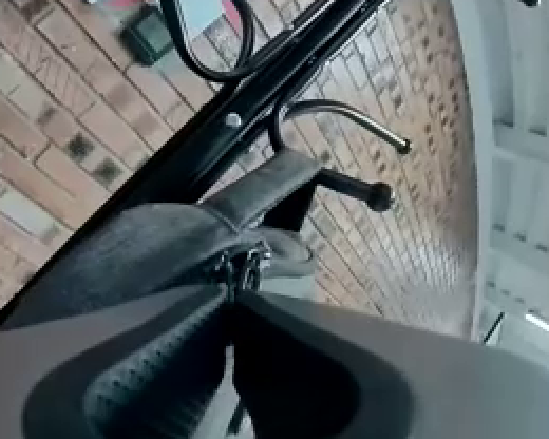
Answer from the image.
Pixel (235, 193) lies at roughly 17.3 centimeters from the camera.
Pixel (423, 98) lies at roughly 108.4 centimeters from the camera.
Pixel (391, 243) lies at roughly 140.7 centimeters from the camera.
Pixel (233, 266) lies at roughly 15.1 centimeters from the camera.
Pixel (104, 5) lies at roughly 41.5 centimeters from the camera.
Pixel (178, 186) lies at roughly 23.8 centimeters from the camera.
